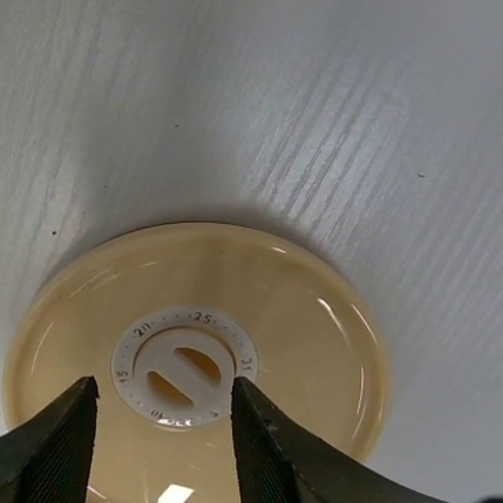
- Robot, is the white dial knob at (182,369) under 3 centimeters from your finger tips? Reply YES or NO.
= YES
